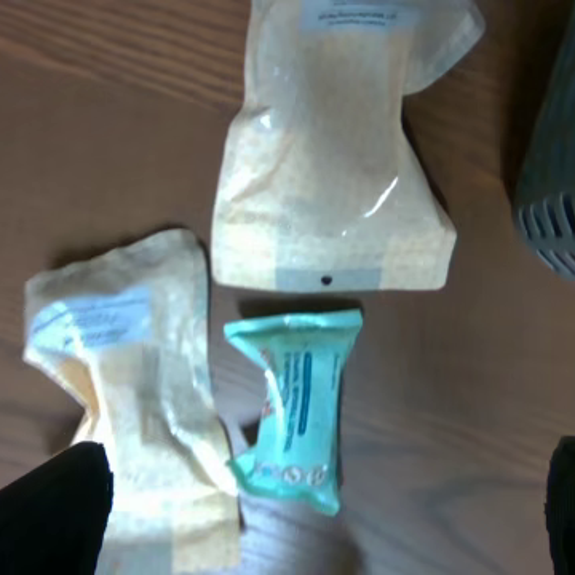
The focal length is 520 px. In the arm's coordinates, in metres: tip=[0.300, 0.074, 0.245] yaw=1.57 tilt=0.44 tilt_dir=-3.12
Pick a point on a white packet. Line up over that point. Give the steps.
White packet: pixel (333, 224)
Spot straight below the gripper: (301, 339)
Offset right in the picture ~ 0.019 m
Offset up in the picture ~ 0.070 m
Picture right, in the arm's axes = (cos(yaw), sin(yaw)) = (cos(1.57), sin(1.57)) = (0.001, 1.000)
Picture up, in the arm's axes = (-sin(yaw), cos(yaw)) = (-1.000, 0.001)
Move = offset right * picture right + offset up * picture up = 0.019 * (0.001, 1.000) + 0.070 * (-1.000, 0.001) = (-0.070, 0.019) m
Goal = tip + move = (0.300, 0.074) + (-0.070, 0.019) = (0.230, 0.093) m
Length of the move = sqrt((-0.070)**2 + 0.019**2) = 0.073 m
Lined up already (within 0.02 m)? 0.073 >= 0.02, so no
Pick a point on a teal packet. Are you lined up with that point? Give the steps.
Teal packet: pixel (297, 344)
Spot straight below the gripper: (301, 339)
Offset right in the picture ~ -0.002 m
Offset up in the picture ~ -0.003 m
Picture right, in the arm's axes = (cos(yaw), sin(yaw)) = (cos(1.57), sin(1.57)) = (0.001, 1.000)
Picture up, in the arm's axes = (-sin(yaw), cos(yaw)) = (-1.000, 0.001)
Move = offset right * picture right + offset up * picture up = -0.002 * (0.001, 1.000) + (-0.003) * (-1.000, 0.001) = (0.003, -0.002) m
Goal = tip + move = (0.300, 0.074) + (0.003, -0.002) = (0.303, 0.072) m
Length of the move = sqrt(0.003**2 + (-0.002)**2) = 0.004 m
Lined up (within 0.02 m)? 0.004 < 0.02, so yes
